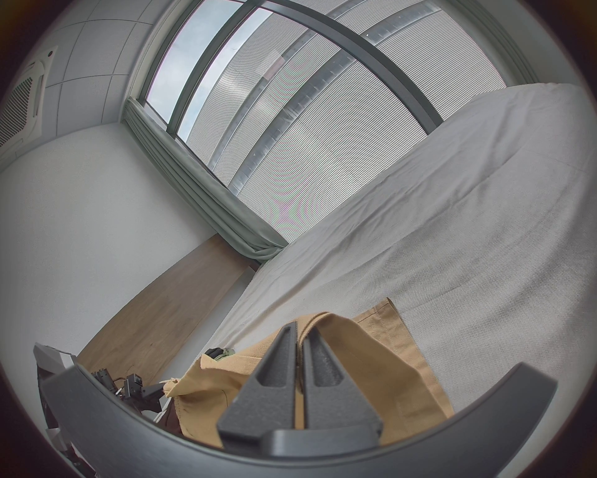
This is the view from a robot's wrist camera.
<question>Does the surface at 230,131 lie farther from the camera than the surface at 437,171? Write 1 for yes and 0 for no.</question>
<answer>1</answer>
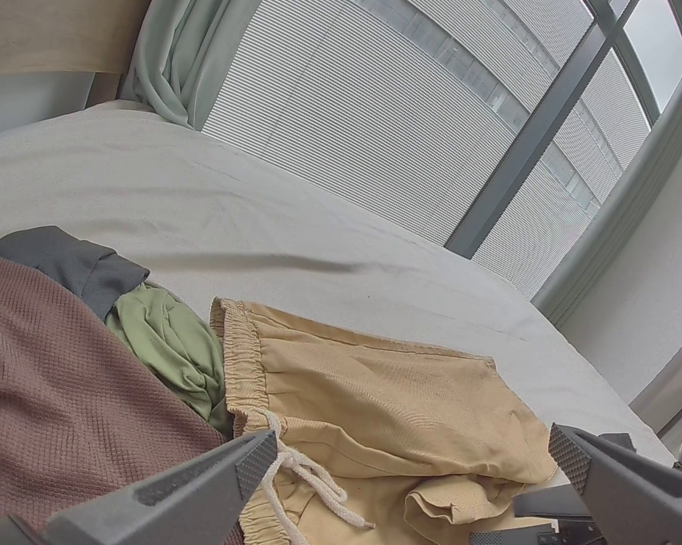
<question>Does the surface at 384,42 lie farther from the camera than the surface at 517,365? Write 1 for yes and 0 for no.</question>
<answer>1</answer>
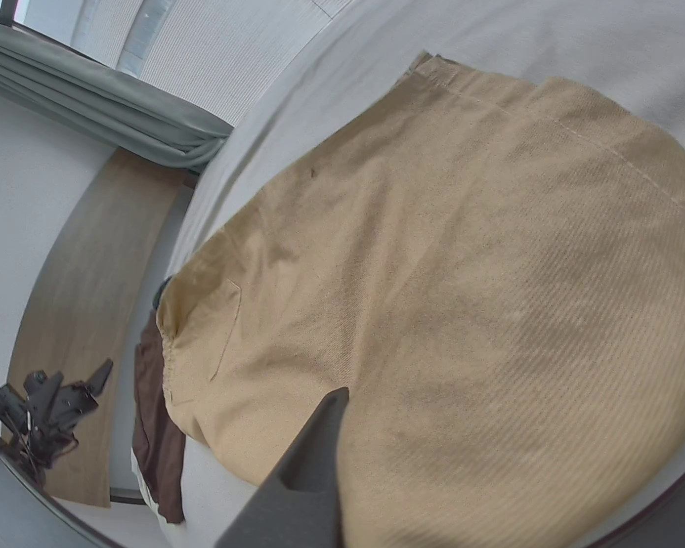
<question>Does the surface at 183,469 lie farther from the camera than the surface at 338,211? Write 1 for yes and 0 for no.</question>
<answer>1</answer>
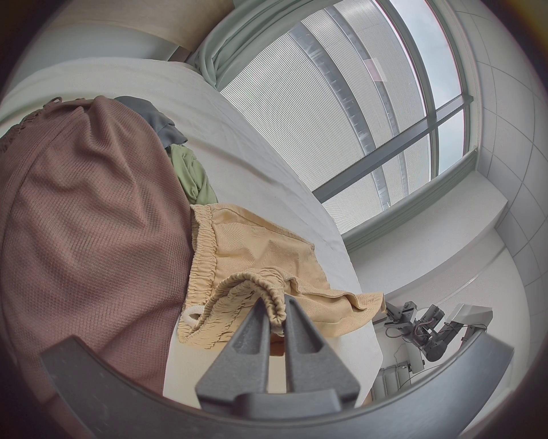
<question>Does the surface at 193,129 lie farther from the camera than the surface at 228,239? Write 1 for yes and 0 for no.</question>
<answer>1</answer>
